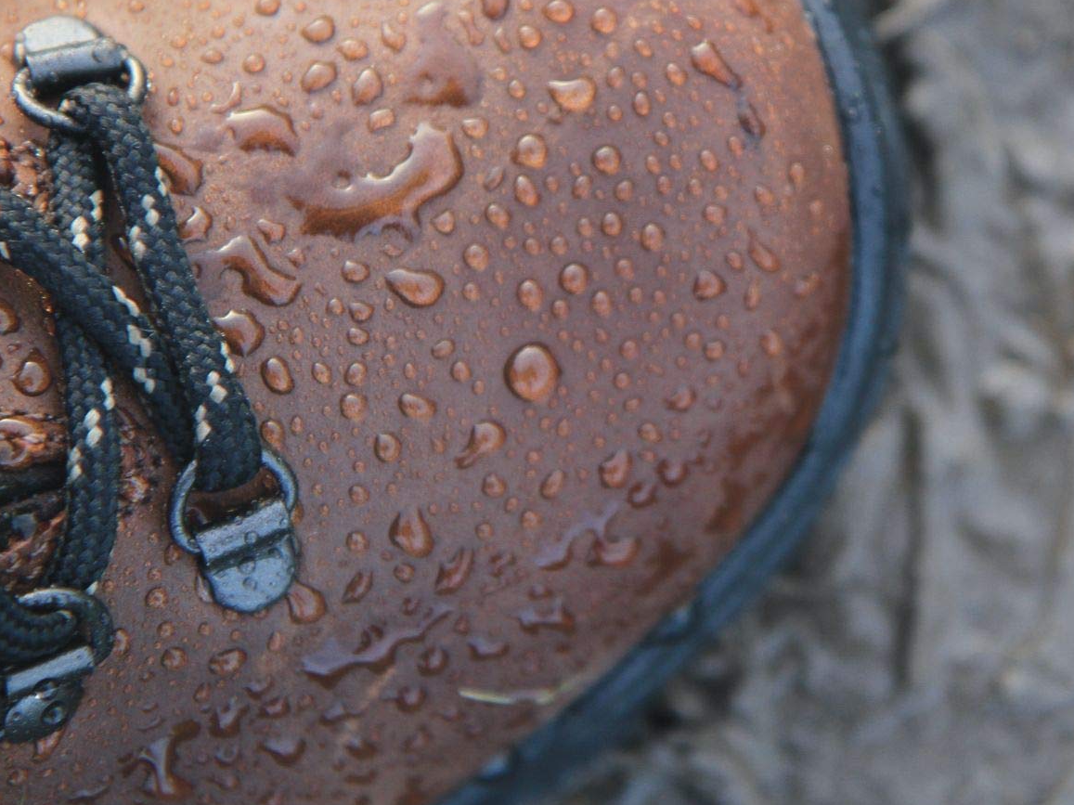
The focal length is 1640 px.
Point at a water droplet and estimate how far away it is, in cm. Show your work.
Position in the image: (378, 190)
Opposite edges: (302, 212), (461, 158)
Size in the image = √((461 - 302)² + (212 - 158)²) = 168 px
Real size ≈ 1.9 cm
Distance = focal length × real size / size in the image = 1640 × 1.9 / 168 = 18.5 cm
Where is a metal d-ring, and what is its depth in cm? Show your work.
Position in the image: (242, 540)
Opposite edges: (197, 459), (256, 611)
Size in the image = √((256 - 197)² + (611 - 459)²) = 163 px
Real size ≈ 1.8 cm
Distance = focal length × real size / size in the image = 1640 × 1.8 / 163 = 18.1 cm
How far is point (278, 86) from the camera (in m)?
0.188
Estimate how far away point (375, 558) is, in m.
0.188
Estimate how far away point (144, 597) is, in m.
0.179
